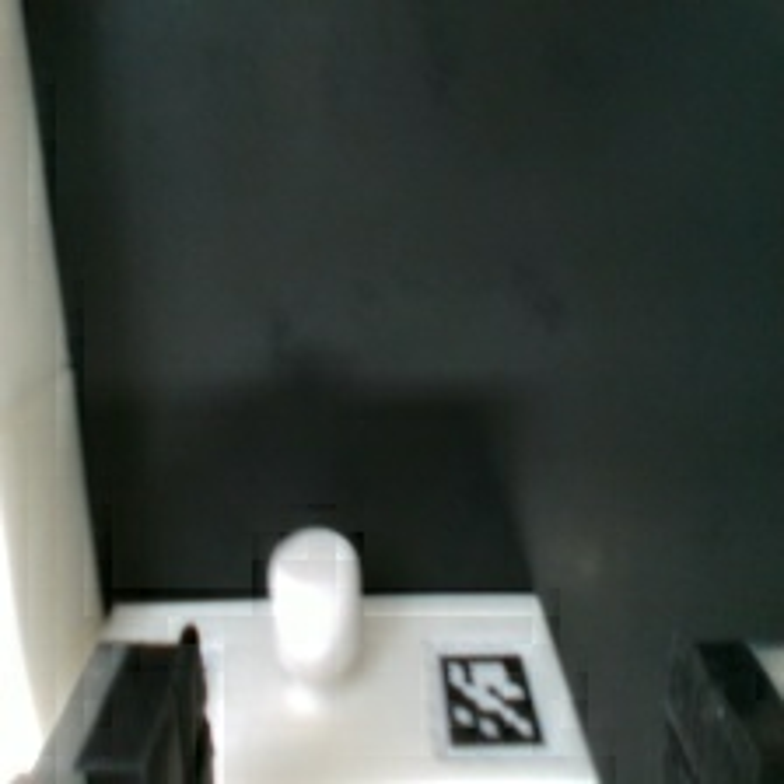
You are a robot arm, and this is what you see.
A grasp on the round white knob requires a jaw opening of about 1.8 cm.
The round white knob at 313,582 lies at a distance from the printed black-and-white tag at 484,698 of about 4.2 cm.
